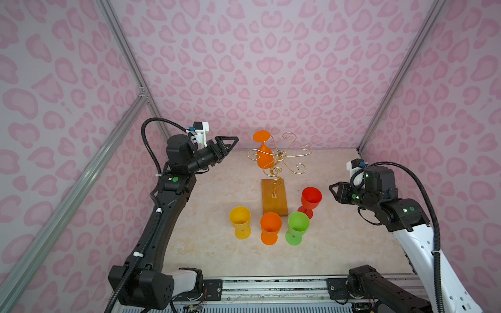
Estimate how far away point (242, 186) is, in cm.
105.9
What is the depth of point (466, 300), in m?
0.37
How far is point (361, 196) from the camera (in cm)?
57.4
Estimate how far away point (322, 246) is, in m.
0.86
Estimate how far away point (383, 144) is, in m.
1.06
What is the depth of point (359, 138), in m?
1.21
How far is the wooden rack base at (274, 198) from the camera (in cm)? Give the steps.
Actual span ≈ 12.2 cm
Edges: (262, 198), (285, 197)
Span in the image = √((285 - 262)² + (198 - 197)²) = 23 px
Focal length ≈ 200 px
Depth = focal length · actual span / span in the image = 200 · 12.2 / 23 = 106.1 cm
